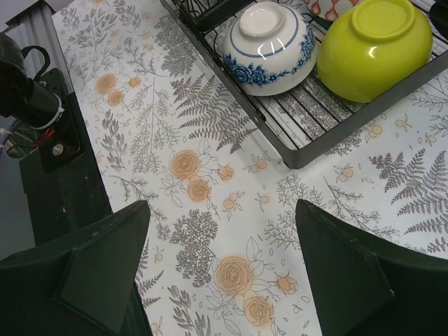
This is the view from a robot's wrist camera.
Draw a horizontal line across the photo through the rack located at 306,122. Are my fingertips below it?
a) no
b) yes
b) yes

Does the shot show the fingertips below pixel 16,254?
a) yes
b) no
b) no

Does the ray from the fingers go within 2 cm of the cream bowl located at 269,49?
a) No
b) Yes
a) No

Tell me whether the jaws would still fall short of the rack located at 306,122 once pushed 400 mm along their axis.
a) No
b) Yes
a) No

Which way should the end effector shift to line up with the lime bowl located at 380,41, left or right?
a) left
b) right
b) right

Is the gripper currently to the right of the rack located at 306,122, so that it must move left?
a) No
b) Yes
a) No

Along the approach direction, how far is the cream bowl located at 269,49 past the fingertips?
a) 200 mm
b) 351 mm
a) 200 mm

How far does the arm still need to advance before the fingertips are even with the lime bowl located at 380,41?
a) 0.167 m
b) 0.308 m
a) 0.167 m

